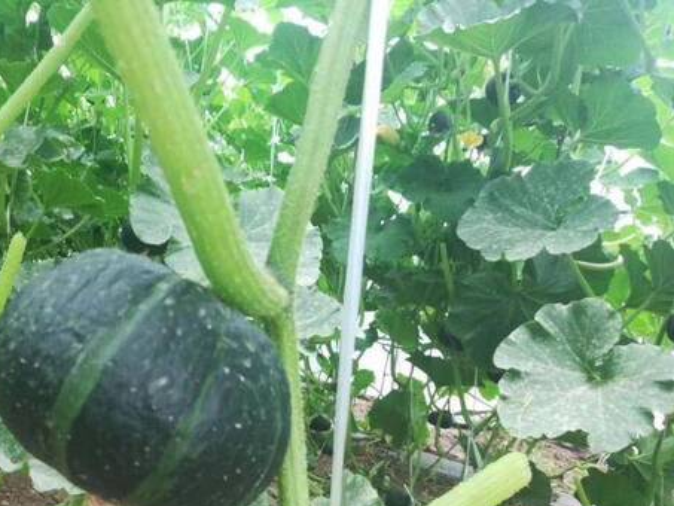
Q: The dark green pumpkin at [140, 386] — how wide is it in reality? No need to be exact. Use a full sentence.
A: The estimated width of the dark green pumpkin at [140, 386] is 170 mm.
Q: From where this photo was taken, how far away is the dark green pumpkin at [140, 386]? No need to be exact. Use a full sentence.
A: Seen from the camera, the dark green pumpkin at [140, 386] lies at a depth of 655 mm.
